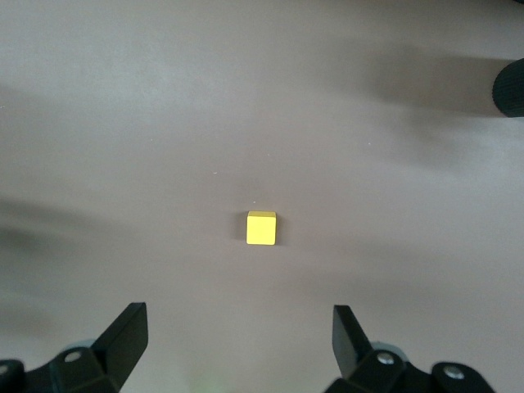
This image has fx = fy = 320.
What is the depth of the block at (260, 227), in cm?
56.3
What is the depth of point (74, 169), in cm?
59.7
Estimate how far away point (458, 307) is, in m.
0.622
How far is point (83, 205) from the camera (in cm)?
60.8
